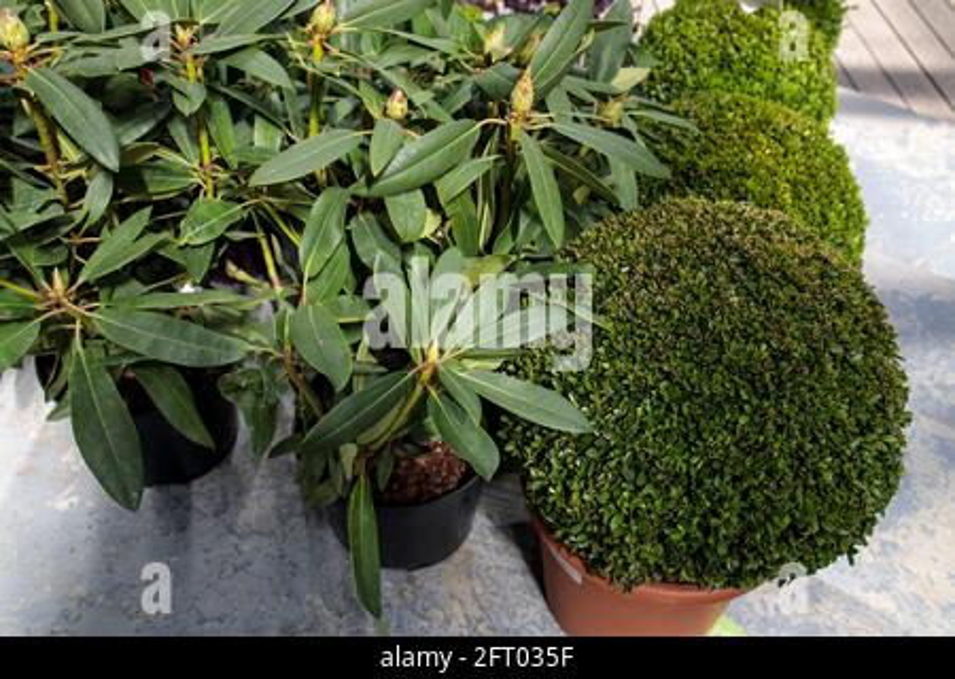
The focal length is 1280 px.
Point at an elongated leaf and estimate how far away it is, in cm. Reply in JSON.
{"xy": [105, 431], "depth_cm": 121.7}
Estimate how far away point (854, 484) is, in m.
1.269
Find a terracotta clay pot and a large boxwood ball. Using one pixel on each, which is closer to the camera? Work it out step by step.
Terracotta clay pot: at (620, 605), depth ~ 144.3 cm
Large boxwood ball: at (718, 404), depth ~ 127.7 cm
Depths: 127.7 < 144.3
Closer to the camera: large boxwood ball
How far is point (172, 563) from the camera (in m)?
1.640
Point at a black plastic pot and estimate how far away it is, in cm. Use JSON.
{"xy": [419, 527], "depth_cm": 156.7}
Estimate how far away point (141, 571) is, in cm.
162.9
